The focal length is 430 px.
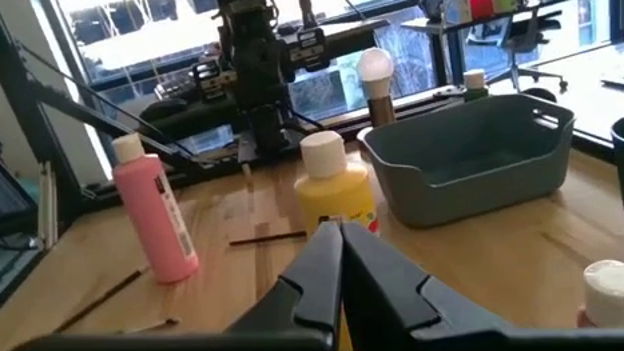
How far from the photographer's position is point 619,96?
2.781 metres

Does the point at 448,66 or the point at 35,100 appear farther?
the point at 448,66

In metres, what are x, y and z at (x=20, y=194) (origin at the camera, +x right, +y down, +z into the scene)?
(-2.083, 0.134, 3.038)

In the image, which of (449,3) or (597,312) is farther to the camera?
(449,3)

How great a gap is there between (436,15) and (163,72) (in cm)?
218.9

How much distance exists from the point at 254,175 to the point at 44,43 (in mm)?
3231

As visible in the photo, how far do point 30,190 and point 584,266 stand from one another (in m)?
3.725

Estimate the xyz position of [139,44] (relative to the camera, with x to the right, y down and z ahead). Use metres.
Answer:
(-1.396, -1.059, 3.433)

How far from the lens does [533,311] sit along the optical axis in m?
0.320

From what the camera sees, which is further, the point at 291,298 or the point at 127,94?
the point at 127,94

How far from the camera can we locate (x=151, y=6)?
3338 millimetres

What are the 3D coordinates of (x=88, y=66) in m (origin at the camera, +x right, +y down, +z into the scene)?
(-1.826, -0.896, 3.462)

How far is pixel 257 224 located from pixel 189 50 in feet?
10.644

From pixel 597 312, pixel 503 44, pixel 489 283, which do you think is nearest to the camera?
pixel 597 312

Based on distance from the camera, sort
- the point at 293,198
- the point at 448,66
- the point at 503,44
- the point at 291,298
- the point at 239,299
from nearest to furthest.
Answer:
the point at 291,298, the point at 239,299, the point at 293,198, the point at 448,66, the point at 503,44

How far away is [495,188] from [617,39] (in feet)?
12.809

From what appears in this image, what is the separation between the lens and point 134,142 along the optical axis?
0.437 meters

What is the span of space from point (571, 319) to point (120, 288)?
43.6 cm

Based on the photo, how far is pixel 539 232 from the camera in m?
0.402

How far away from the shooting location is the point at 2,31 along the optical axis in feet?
2.070

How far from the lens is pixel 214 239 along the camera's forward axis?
546mm

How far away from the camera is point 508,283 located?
1.160 ft

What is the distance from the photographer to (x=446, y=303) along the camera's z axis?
6.6 cm
